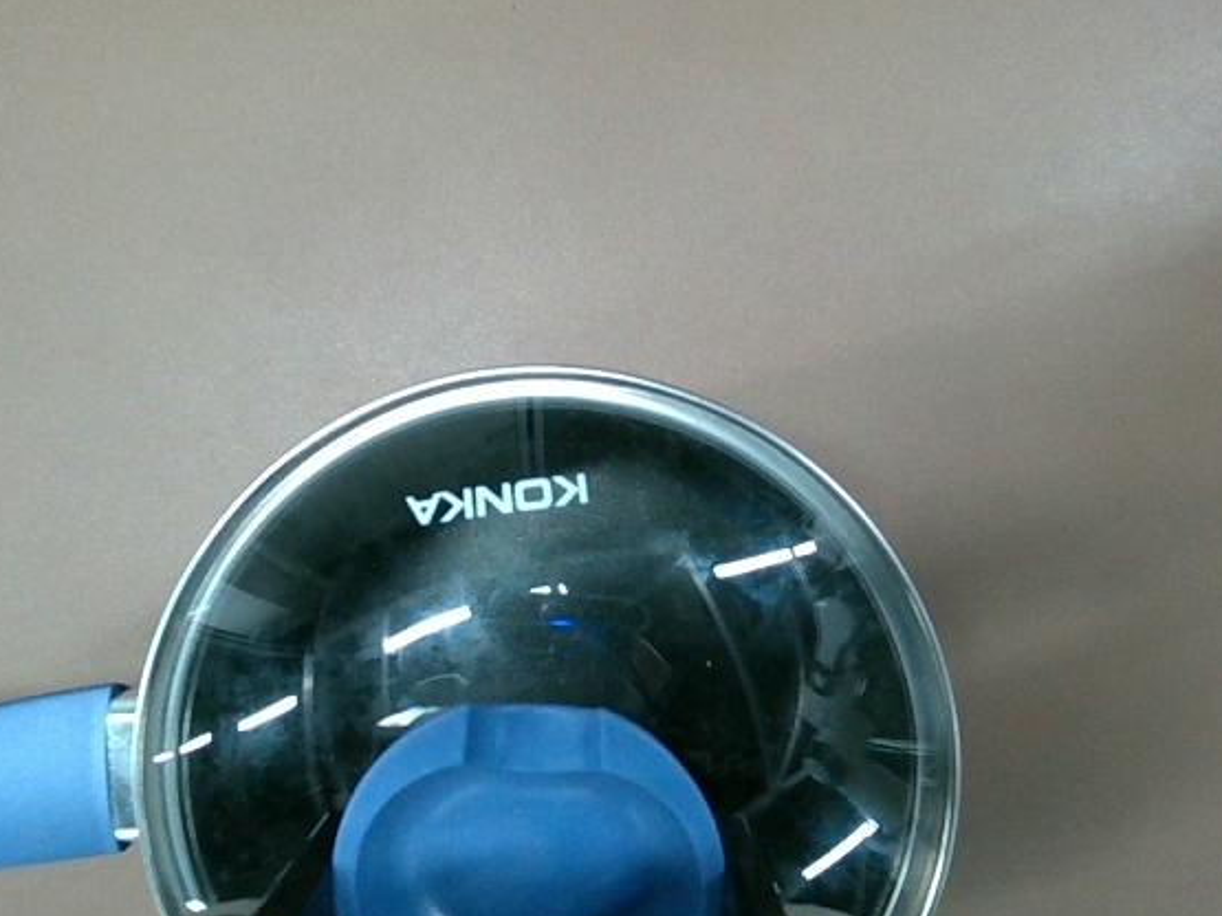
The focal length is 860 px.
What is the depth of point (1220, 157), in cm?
24.8
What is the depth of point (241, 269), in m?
0.254
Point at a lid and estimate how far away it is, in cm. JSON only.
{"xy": [507, 536], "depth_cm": 16.7}
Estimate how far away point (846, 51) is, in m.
0.246
